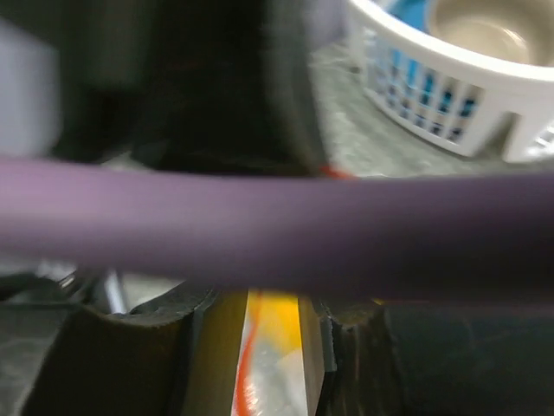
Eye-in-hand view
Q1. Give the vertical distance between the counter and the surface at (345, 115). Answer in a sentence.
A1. It's 0.0 cm up.

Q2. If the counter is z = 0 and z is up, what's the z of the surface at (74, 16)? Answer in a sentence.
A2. Its height is 34.2 cm.

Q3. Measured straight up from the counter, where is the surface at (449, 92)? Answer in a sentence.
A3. It's 10.5 cm up.

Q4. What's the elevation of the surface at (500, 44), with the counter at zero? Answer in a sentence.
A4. Its height is 8.1 cm.

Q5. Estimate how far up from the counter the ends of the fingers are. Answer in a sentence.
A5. The tips are 23.7 cm up.

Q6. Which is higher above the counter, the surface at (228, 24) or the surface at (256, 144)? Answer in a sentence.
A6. It's the surface at (228, 24).

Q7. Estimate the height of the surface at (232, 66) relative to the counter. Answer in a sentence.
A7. Its height is 31.4 cm.

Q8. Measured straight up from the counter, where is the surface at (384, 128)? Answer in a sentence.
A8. Its height is 0.0 cm.

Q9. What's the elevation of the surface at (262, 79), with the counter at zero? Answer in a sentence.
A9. It's 30.9 cm up.

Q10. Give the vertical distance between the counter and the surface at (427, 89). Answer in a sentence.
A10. It's 9.6 cm up.

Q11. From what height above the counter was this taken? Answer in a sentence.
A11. The camera is at 37.6 cm.

